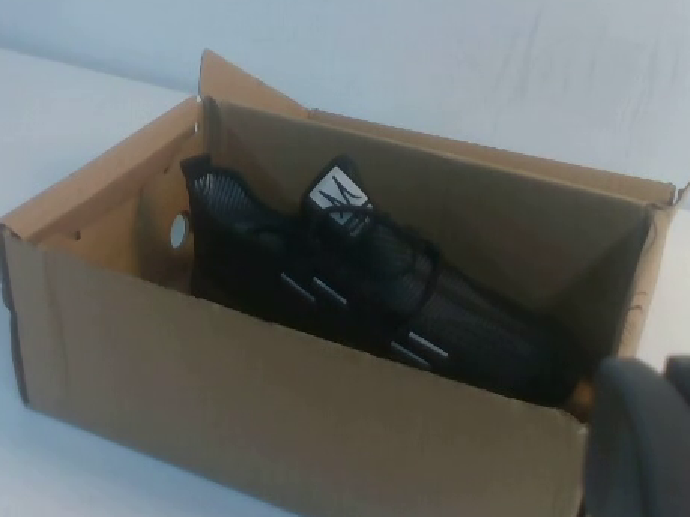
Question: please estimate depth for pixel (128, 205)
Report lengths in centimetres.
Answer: 54.9 centimetres.

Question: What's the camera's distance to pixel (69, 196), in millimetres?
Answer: 492 millimetres.

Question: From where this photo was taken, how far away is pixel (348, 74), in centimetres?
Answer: 86.8 centimetres.

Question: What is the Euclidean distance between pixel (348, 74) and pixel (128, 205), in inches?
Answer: 14.8 inches.

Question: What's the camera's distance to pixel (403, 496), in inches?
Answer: 16.5 inches.

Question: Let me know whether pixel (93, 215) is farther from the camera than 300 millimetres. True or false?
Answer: True.

